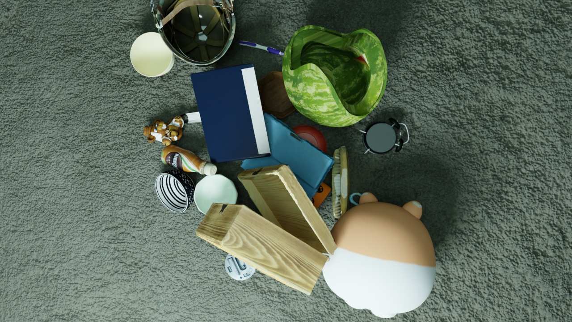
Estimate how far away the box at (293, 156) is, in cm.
104.9
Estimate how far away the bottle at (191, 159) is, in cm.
110.9
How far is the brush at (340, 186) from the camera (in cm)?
108.5
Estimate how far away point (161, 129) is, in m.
1.101
